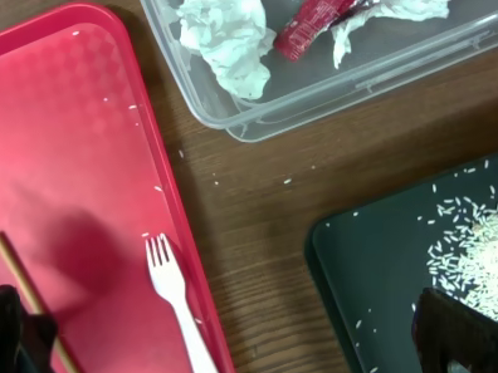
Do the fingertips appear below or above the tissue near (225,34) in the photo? Below
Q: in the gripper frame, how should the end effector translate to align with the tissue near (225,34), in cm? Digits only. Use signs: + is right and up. 0.4, 2.9
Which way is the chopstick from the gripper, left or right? left
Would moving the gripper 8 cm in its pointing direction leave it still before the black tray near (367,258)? Yes
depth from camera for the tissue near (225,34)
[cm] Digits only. 29.5
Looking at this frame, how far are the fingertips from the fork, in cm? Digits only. 24.6
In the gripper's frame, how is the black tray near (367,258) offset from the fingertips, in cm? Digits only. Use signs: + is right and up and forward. 11.5, -13.0, 18.2
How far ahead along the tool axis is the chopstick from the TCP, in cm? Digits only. 20.3
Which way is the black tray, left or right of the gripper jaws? right
